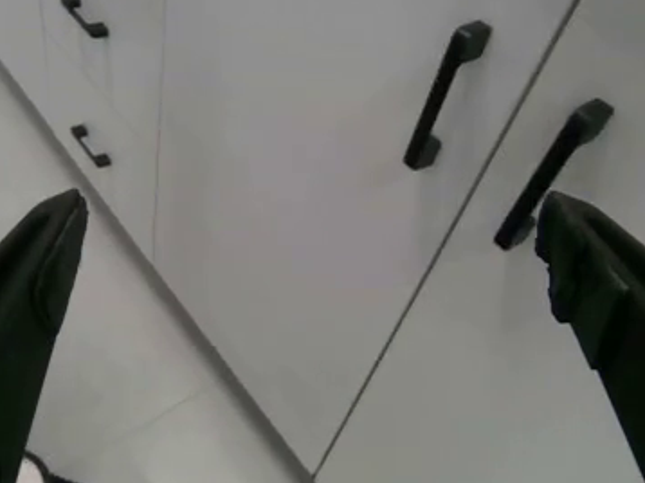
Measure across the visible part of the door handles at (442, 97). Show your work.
Physical span ≈ 9.9 cm
Endpoints: (411, 168), (478, 20)
Span in pixels = sqrt((478 - 411)^2 + (168 - 20)^2) = 162 px
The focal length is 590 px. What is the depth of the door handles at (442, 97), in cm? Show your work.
Distance from the camera = focal length * physical span / span in pixels = 590 * 9.9 / 162 = 36.1 cm
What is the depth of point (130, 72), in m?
0.741
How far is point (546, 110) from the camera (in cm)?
31.5
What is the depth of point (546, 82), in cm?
31.0
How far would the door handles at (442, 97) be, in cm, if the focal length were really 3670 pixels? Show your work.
Distance from the camera = focal length * physical span / span in pixels = 3670 * 9.9 / 162 = 224.3 cm
